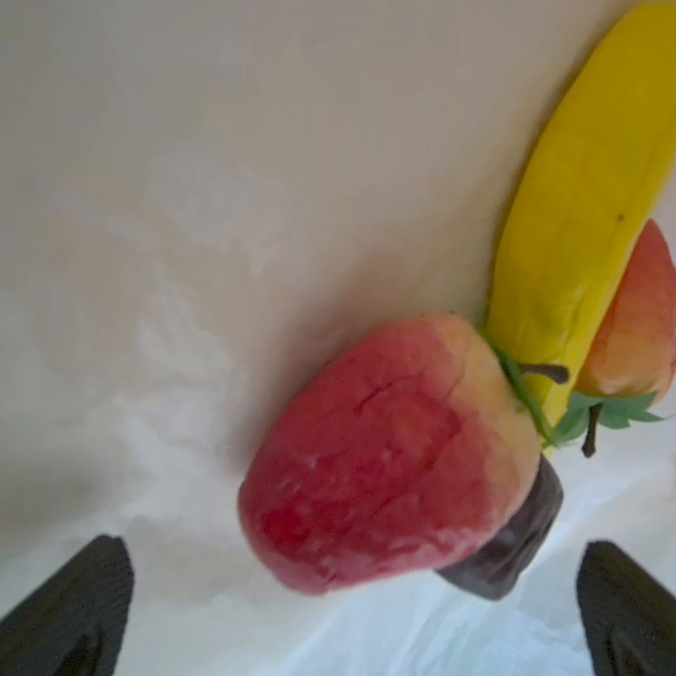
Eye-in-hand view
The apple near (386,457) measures 6.4 cm across.
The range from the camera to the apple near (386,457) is 9.6 cm.
